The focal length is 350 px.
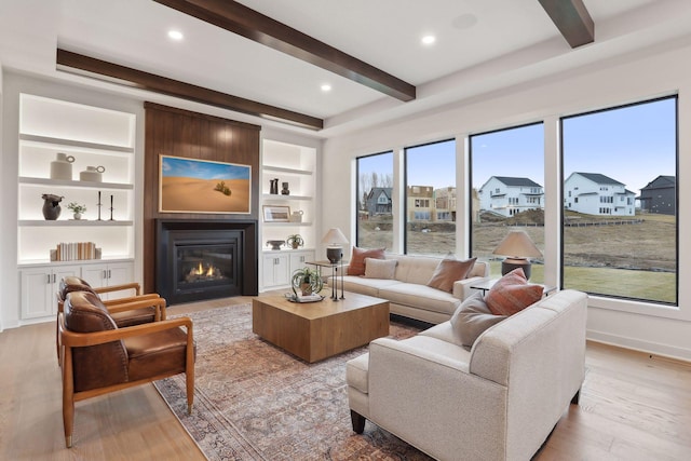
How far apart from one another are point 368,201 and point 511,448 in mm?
5434

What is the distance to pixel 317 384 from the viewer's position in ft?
9.18

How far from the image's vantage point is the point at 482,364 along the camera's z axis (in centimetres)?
151

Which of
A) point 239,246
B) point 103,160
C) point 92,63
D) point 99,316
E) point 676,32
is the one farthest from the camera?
point 239,246

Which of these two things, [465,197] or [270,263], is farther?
[270,263]

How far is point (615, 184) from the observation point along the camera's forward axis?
3.92m

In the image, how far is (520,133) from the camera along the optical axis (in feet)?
15.3

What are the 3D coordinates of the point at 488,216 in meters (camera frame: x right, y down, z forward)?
(2.04, -0.20, 4.95)

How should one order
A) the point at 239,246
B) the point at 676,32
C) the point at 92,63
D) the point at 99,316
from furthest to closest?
the point at 239,246 > the point at 92,63 > the point at 676,32 > the point at 99,316

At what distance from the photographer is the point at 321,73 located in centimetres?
459

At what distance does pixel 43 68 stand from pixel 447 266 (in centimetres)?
541

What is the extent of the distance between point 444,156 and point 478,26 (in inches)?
88.8

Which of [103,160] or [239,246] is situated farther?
[239,246]

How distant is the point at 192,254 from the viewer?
5.73 metres

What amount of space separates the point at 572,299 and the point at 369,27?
10.1 feet

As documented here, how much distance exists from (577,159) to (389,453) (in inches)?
156

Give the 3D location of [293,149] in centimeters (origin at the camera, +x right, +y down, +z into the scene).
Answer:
(-112, -174, 743)

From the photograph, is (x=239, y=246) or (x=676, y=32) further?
(x=239, y=246)

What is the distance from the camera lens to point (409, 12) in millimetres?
3254

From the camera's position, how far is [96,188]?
16.2 ft

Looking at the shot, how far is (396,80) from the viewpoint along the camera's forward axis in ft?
15.5

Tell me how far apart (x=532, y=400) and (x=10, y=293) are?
5.58 metres

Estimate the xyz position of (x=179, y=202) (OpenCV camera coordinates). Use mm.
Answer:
(-2630, -446, 5500)
